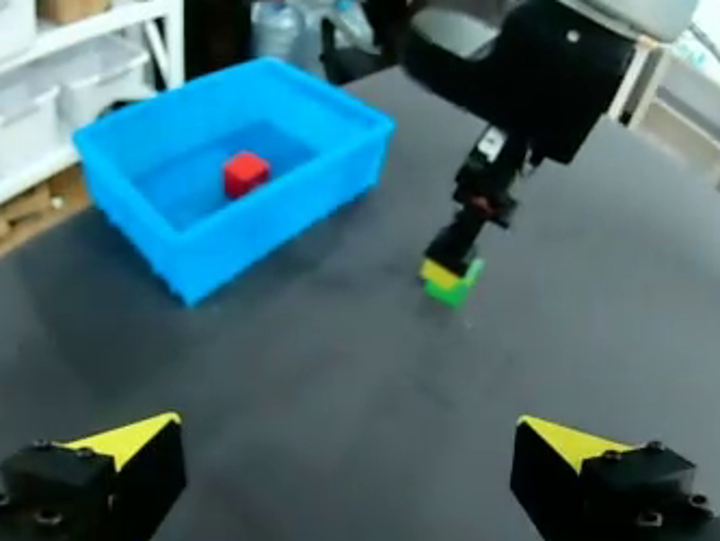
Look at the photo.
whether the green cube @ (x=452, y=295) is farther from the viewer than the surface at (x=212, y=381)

yes

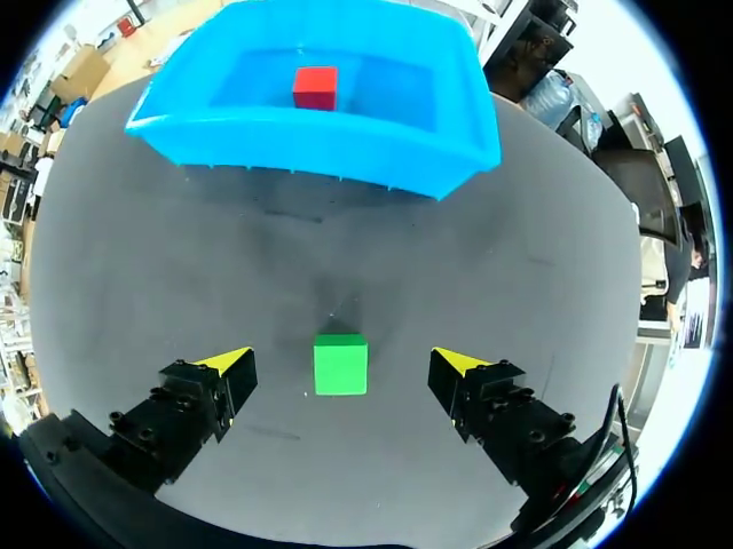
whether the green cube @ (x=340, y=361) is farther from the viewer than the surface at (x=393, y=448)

no

